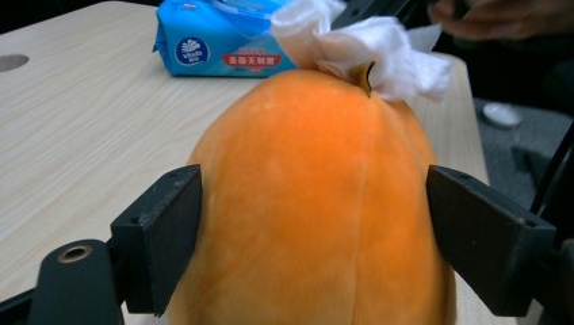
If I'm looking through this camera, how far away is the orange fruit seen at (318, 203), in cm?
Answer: 7.3 cm.
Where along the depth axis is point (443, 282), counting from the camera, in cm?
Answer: 8.1 cm.
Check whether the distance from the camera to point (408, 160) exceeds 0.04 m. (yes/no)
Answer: Yes.
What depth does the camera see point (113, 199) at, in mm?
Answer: 202 mm.
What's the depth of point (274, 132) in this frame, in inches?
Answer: 3.2 in.
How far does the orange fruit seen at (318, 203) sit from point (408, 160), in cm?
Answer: 3.3 cm.
